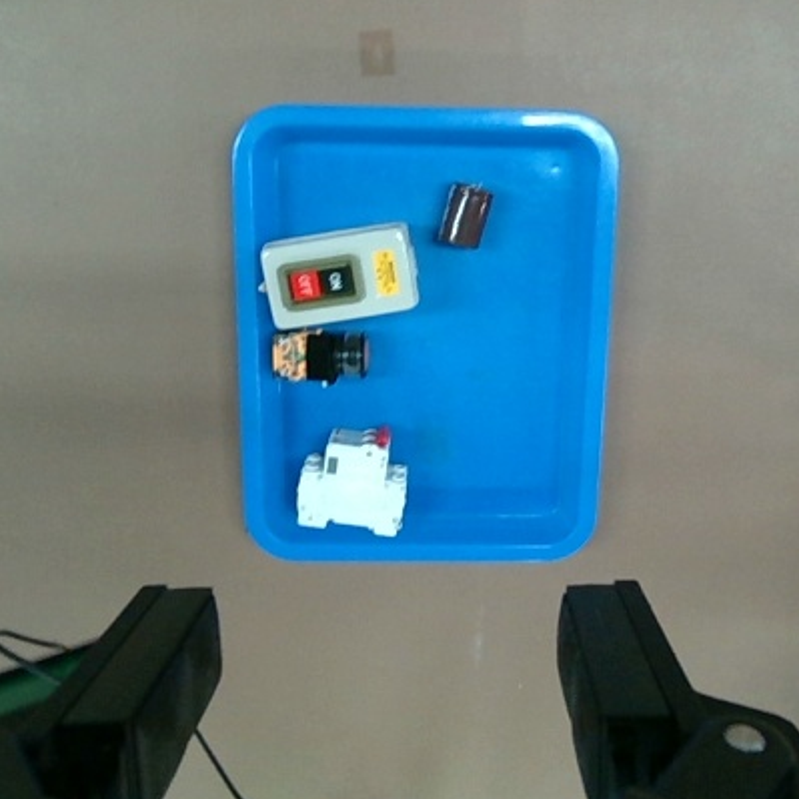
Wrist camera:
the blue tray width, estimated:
263 mm
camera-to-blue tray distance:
590 mm
